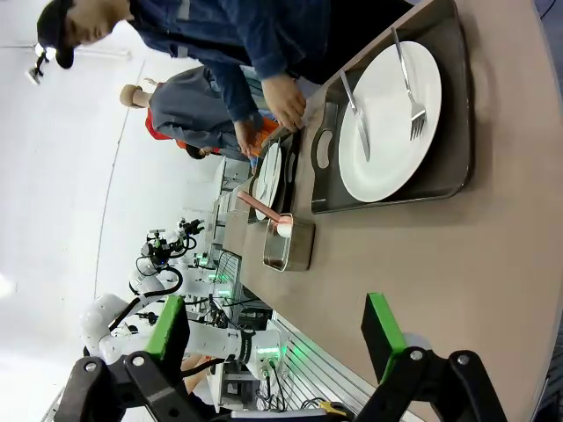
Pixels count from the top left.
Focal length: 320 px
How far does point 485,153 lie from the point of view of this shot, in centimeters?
Around 29.3 centimeters.
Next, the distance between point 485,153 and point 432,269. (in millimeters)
147 millimeters or so.
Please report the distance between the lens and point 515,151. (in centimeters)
Approximately 25.3 centimeters.
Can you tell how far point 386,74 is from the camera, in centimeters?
Point 386,74 sits about 46.8 centimeters away.
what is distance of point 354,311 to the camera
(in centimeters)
About 48.1 centimeters from the camera.
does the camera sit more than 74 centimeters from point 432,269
No.
